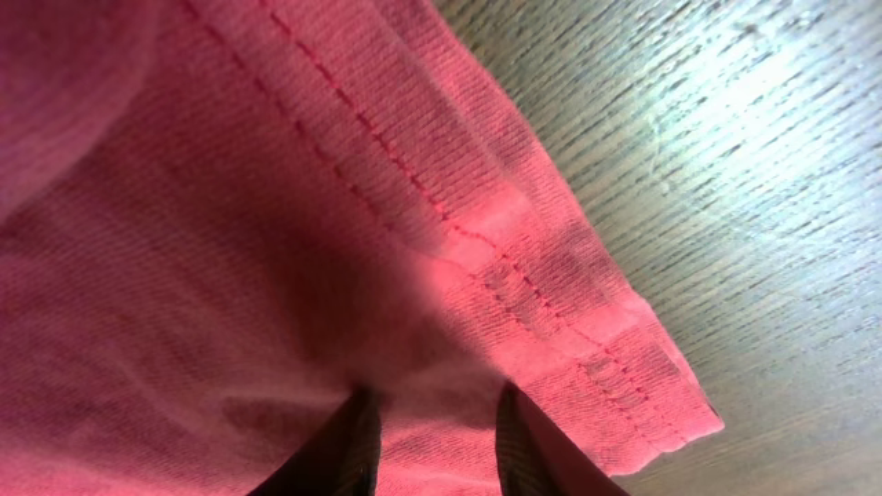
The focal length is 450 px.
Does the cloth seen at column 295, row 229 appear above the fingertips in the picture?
yes
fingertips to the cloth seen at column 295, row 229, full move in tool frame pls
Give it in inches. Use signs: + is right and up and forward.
(-0.8, 1.8, -0.3)
